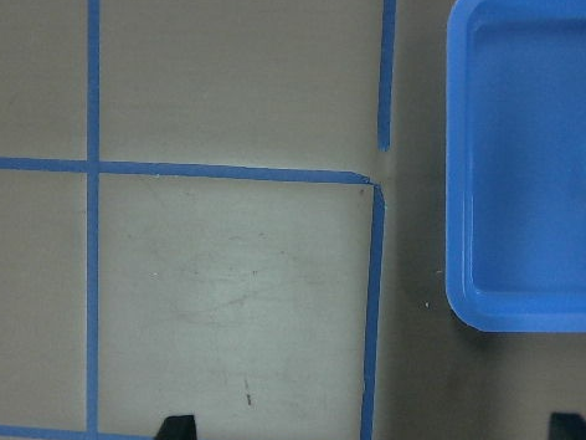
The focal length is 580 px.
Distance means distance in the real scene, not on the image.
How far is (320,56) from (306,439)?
325mm

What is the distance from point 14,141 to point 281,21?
0.248 meters

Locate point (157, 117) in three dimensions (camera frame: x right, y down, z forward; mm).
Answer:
(-112, -85, 486)

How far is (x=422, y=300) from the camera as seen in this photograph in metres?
0.476

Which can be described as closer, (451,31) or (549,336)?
(451,31)

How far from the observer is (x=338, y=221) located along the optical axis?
0.477m

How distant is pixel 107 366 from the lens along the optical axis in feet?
1.696

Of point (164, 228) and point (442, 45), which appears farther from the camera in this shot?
point (164, 228)

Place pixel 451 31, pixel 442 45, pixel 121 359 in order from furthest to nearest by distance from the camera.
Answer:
pixel 121 359 → pixel 442 45 → pixel 451 31

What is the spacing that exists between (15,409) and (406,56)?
1.504ft

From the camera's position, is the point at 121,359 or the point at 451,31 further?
the point at 121,359

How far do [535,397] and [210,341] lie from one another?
0.280 meters

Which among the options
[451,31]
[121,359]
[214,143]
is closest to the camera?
[451,31]

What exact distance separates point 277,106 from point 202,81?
0.065 m

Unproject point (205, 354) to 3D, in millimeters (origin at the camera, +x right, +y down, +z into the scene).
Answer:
(-75, 116, 505)

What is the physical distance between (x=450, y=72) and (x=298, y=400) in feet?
0.979

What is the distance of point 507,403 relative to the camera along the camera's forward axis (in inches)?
18.78

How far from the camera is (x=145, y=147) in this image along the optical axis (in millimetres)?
490

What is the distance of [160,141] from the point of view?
1.601ft

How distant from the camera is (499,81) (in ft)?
1.462

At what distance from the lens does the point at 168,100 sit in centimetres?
48.3

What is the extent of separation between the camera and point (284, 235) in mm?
484

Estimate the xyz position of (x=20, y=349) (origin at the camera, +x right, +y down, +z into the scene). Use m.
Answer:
(-0.240, 0.114, 0.525)
